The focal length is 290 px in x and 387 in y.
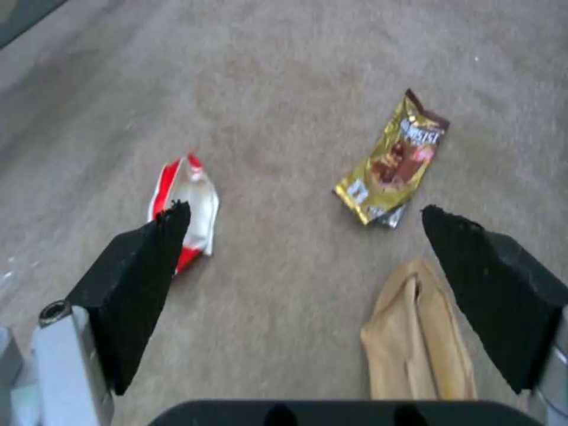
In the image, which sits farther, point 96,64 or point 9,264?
point 96,64

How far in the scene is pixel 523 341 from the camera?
7.8cm

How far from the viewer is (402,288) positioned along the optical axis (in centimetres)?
28.1

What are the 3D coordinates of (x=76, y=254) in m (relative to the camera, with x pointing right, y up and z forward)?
(-0.289, -0.042, 0.397)

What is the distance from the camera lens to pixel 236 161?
44.4cm

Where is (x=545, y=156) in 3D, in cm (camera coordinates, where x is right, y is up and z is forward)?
(35.9, 5.9, 39.5)

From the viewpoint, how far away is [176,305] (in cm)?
34.8

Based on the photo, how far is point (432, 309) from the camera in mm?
274

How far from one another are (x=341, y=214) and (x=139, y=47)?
1.766 feet

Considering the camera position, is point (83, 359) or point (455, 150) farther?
point (455, 150)

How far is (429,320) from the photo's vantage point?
0.268 meters

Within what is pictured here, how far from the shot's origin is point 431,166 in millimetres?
405

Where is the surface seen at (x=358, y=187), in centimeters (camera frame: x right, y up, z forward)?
(9.5, 2.6, 37.0)

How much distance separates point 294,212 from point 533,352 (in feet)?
1.055

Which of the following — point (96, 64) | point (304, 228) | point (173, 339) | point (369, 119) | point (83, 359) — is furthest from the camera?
point (96, 64)

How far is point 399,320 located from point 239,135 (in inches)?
12.50

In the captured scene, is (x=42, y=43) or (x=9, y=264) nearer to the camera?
(x=9, y=264)

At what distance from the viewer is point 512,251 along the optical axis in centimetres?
8.7

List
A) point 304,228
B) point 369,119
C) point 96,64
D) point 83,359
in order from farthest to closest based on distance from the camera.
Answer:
point 96,64 > point 369,119 > point 304,228 > point 83,359

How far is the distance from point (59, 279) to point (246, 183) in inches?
10.49

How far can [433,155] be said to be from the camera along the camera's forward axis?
0.404m

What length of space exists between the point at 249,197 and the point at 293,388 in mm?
199

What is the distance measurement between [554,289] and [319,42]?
0.561m
